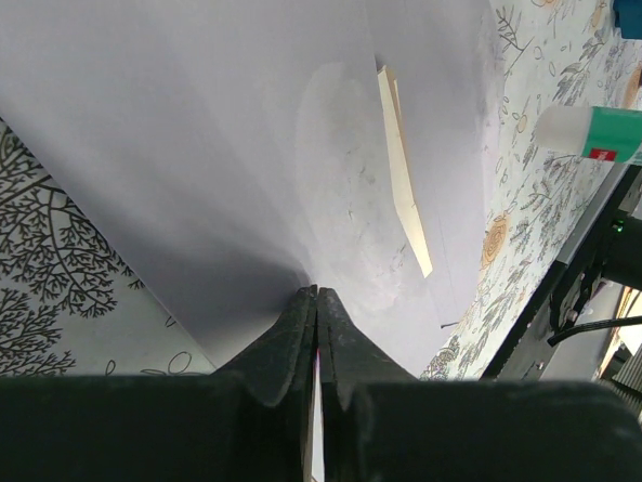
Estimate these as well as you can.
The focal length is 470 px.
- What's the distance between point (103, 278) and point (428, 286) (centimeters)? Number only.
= 15.1
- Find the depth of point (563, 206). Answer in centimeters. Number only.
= 33.7
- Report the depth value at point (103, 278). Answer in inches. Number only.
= 4.0
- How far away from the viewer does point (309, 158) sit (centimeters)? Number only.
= 13.3
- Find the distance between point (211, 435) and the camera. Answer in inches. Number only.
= 1.3
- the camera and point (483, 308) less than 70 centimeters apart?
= yes
